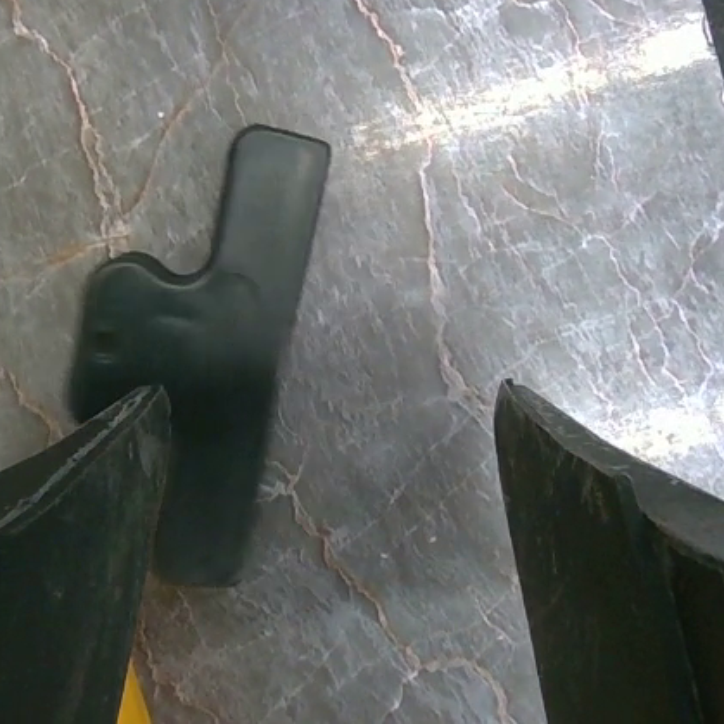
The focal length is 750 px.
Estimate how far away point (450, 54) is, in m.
0.163
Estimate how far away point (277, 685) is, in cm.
17.5
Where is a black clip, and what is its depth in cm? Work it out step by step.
Location: (185, 334)
Edge pixels: (82, 325), (275, 366)
Apparent size = √((275 - 82)² + (366 - 325)²) = 197 px
Actual size ≈ 4.5 cm
Distance = focal length · actual size / apparent size = 750 · 4.5 / 197 = 17.1 cm
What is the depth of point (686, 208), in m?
0.163
